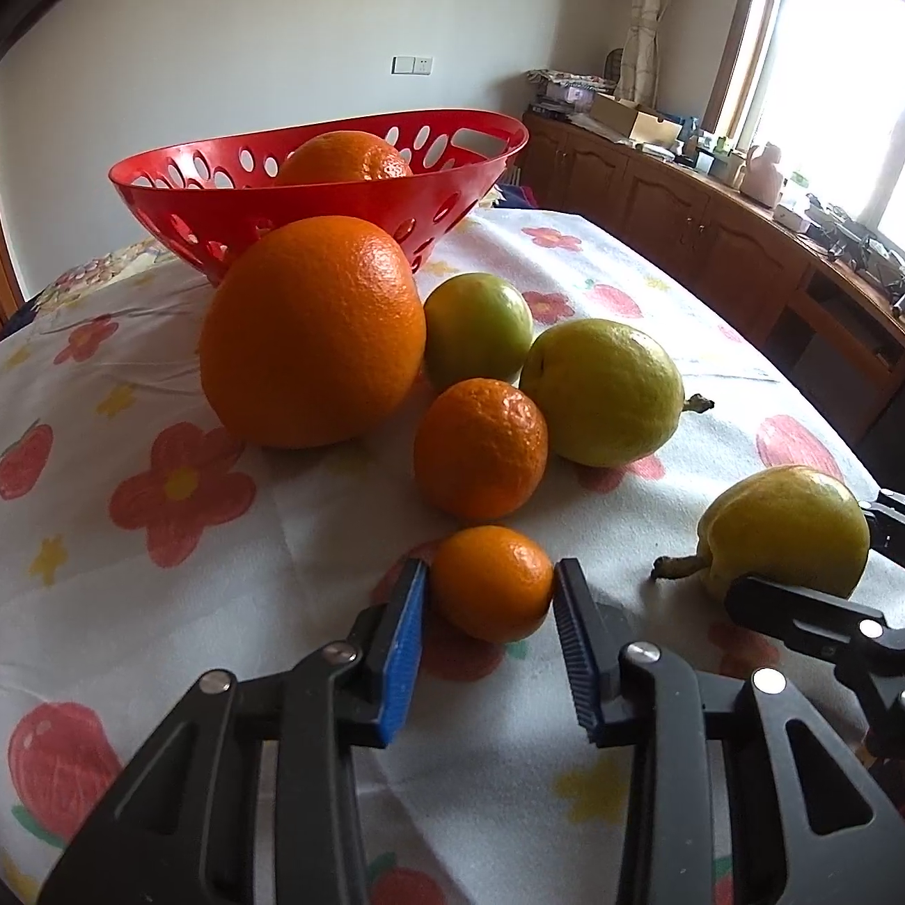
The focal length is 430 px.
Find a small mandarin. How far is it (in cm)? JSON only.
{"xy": [491, 580], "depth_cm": 10.6}
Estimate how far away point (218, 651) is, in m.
0.10
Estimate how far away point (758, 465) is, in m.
0.20
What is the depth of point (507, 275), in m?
0.27
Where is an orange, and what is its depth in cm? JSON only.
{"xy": [346, 156], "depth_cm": 14.8}
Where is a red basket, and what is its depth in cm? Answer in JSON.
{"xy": [374, 202], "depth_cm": 13.7}
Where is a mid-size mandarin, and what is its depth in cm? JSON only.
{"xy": [482, 449], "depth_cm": 12.2}
